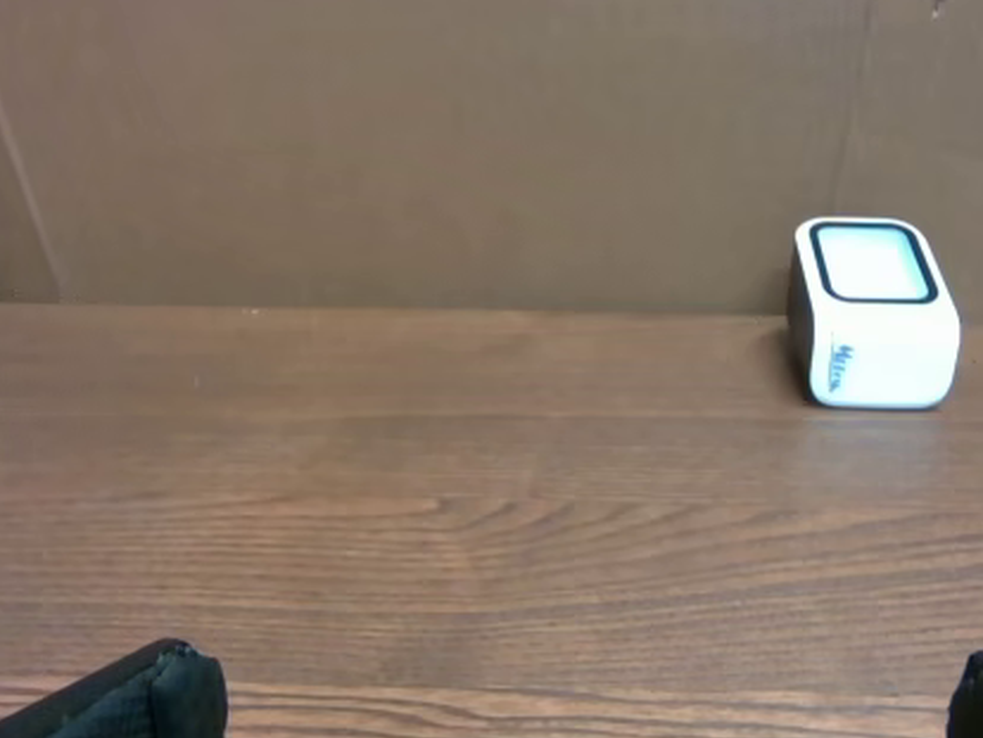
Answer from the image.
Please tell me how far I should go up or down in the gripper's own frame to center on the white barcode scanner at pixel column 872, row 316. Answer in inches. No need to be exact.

Go 3 in down.

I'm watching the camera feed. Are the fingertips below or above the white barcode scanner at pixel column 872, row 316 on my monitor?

The fingertips appear below the white barcode scanner at pixel column 872, row 316 in the picture.

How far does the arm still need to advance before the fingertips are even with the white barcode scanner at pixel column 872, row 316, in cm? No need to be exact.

38 cm forward.

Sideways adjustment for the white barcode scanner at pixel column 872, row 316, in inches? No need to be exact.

7 in to the right, approximately.

